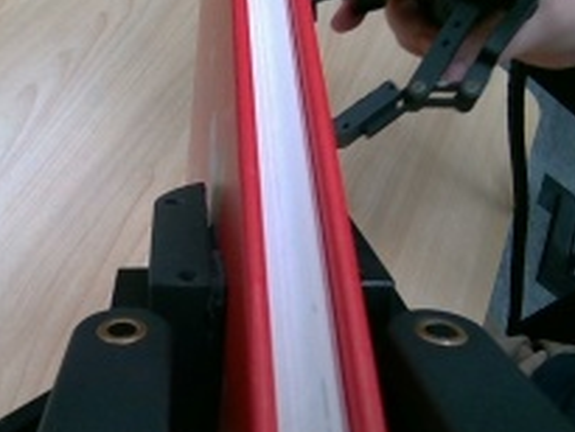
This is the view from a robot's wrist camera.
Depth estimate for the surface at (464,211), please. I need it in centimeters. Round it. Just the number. 51
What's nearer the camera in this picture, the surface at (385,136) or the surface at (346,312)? surface at (346,312)
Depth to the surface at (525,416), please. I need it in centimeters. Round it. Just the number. 7
